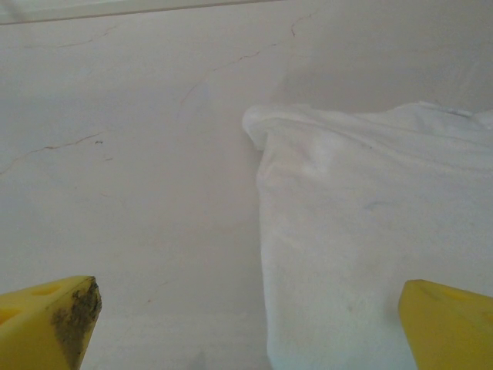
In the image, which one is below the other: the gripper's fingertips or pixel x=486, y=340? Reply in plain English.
In the image, pixel x=486, y=340 is below the gripper's fingertips.
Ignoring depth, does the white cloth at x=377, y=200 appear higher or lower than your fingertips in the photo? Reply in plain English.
The white cloth at x=377, y=200 is higher in the photo.
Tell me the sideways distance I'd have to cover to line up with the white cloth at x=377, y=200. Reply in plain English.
Roughly 78 mm to the right.
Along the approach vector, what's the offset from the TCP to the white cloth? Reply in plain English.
Roughly 91 mm ahead of the tips.
